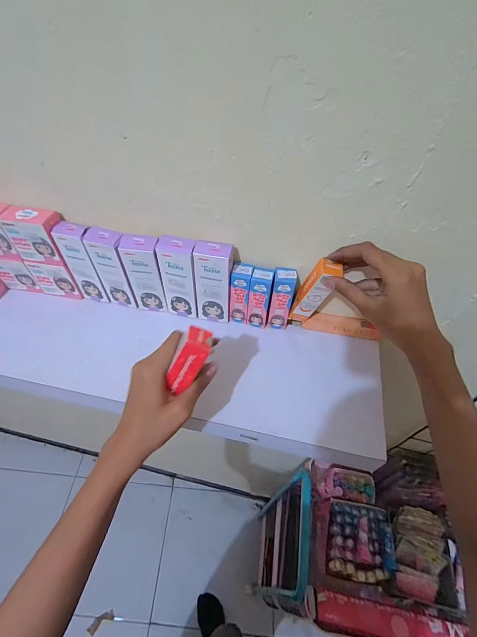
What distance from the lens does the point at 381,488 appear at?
2.209 feet

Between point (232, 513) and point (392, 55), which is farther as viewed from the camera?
point (232, 513)

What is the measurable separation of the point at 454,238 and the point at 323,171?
14.0 centimetres

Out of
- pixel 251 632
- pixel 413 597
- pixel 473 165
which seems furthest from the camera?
pixel 251 632

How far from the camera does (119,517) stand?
112.8 centimetres

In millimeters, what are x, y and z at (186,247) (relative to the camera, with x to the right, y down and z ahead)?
(-57, -77, 334)

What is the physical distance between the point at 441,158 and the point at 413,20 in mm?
96

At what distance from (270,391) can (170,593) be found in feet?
3.604

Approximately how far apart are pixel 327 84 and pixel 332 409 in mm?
297

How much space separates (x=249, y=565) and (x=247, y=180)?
1.279m

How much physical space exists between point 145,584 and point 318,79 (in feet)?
4.562

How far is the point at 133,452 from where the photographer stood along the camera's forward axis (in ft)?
0.833

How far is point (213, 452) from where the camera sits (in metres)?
1.018

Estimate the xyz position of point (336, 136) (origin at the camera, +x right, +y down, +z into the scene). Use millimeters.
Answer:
(79, -148, 260)

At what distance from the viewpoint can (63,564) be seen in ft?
0.791

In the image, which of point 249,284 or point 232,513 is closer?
point 249,284

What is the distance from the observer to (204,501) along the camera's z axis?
1.196 metres

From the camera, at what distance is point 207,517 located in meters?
1.171

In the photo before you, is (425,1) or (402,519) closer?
(425,1)

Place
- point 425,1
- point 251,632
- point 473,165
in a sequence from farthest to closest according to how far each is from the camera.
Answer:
point 251,632 > point 473,165 > point 425,1

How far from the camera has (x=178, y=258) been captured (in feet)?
1.121

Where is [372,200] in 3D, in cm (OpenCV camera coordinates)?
(12.2, -10.8, 29.3)

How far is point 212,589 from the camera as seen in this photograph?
1050mm
